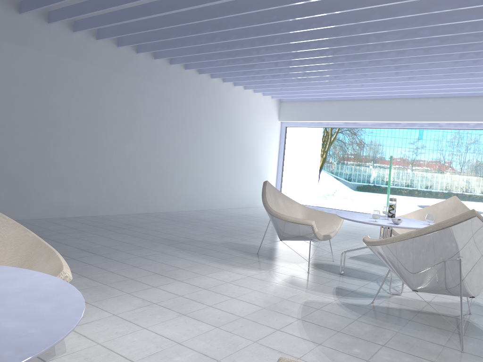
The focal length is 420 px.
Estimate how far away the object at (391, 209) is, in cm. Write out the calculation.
Opposite edges: (392, 197), (391, 218)
Actual span ≈ 17.2 cm
Apparent span = √((392 - 391)² + (218 - 197)²) = 21 px
Depth = focal length × actual span / apparent span = 420 × 17.2 / 21 = 344.0 cm
